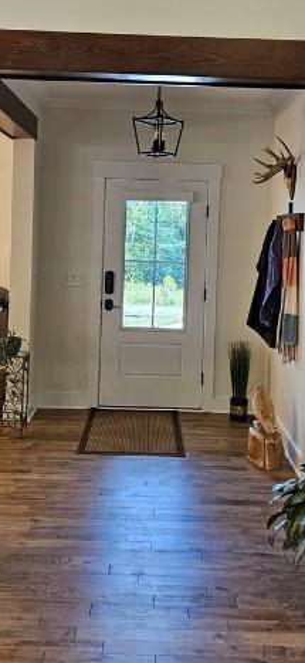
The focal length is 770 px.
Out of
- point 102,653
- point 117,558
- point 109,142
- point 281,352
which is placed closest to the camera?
point 102,653

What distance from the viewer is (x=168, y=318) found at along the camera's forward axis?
21.0ft

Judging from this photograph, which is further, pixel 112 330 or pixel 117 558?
pixel 112 330

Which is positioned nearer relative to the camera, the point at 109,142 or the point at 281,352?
the point at 281,352

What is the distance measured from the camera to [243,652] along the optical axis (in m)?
2.82

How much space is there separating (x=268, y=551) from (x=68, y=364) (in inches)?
123

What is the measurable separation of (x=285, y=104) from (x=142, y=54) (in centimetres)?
274

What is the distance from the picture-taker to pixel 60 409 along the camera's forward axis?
21.1 feet

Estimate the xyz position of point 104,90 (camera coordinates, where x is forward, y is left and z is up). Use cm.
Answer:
(570, 37, 182)

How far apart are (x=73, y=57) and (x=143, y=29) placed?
0.32 metres

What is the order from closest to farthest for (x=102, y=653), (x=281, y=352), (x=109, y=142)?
(x=102, y=653)
(x=281, y=352)
(x=109, y=142)

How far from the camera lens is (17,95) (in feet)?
17.0

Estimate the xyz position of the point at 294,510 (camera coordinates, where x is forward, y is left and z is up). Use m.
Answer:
(3.02, -0.54, -0.68)

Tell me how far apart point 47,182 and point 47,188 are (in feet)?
0.15

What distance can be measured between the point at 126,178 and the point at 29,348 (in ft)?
5.24

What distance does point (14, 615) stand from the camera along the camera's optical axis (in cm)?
304

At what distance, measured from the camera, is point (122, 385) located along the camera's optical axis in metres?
6.47

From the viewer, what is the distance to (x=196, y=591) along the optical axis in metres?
3.27

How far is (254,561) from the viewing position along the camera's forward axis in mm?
3574

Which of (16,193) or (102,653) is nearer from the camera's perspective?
(102,653)

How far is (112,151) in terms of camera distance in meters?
6.23

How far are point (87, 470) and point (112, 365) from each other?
174 cm

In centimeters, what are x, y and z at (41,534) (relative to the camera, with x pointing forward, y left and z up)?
(379, 53, -96)
